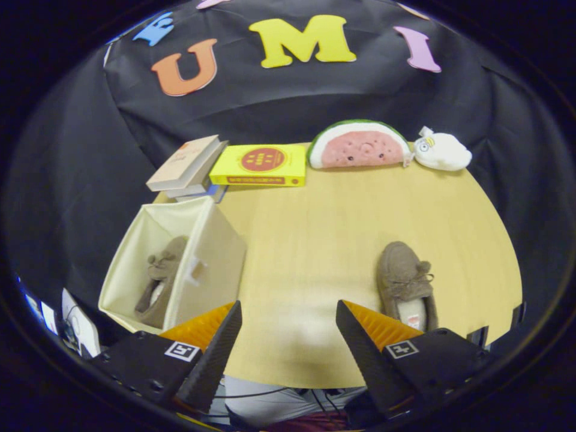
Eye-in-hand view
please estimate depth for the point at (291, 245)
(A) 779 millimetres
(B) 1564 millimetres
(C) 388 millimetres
C
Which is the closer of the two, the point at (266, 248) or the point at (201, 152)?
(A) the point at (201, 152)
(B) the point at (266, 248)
B
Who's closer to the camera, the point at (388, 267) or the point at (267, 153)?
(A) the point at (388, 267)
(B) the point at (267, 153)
A
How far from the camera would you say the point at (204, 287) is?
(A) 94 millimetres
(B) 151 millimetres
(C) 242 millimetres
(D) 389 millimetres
C
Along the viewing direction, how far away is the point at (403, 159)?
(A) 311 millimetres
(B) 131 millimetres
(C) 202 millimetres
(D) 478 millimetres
D
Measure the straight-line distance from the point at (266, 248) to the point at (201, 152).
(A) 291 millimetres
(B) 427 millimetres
B
